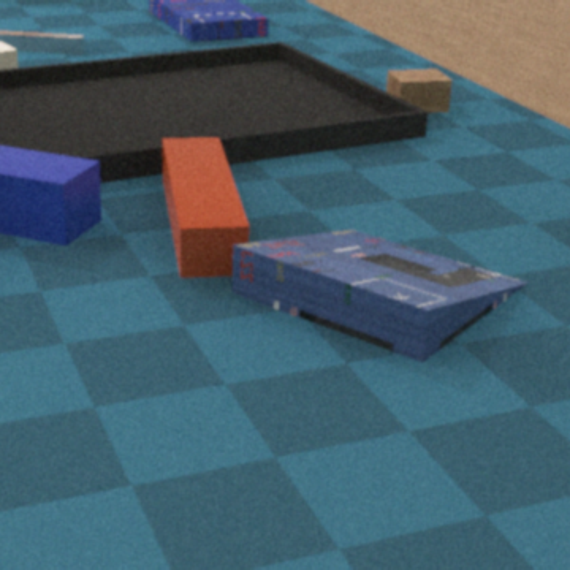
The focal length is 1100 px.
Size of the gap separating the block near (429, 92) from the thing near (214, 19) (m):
0.19 m
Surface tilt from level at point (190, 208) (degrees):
0°
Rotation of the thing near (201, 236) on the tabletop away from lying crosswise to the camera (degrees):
81°
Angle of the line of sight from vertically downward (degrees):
64°
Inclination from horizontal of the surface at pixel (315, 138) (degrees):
90°
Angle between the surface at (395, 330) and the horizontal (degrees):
90°
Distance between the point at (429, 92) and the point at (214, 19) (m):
0.23 m
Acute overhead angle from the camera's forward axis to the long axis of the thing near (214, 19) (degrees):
24°
